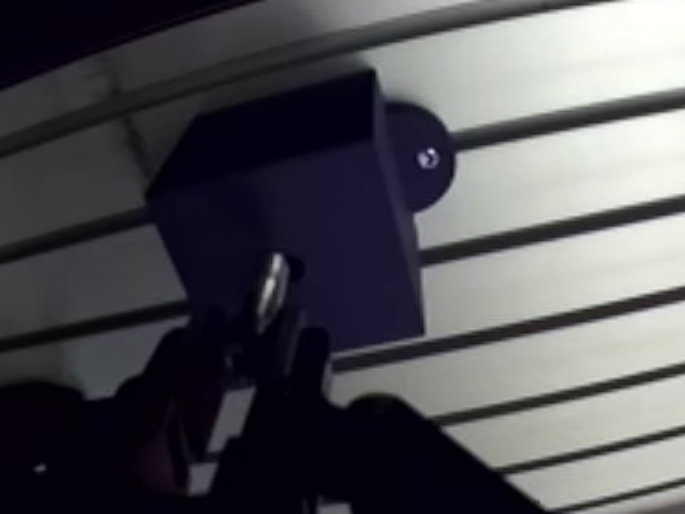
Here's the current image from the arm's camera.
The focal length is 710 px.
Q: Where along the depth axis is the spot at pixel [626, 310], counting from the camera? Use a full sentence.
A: The z-distance from the camera to the spot at pixel [626, 310] is 32.0cm.
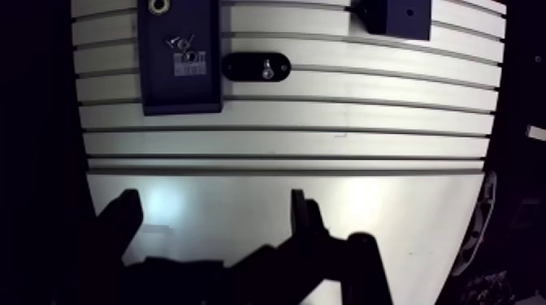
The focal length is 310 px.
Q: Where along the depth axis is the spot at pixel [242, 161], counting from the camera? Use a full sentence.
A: The z-distance from the camera to the spot at pixel [242, 161] is 52.8cm.
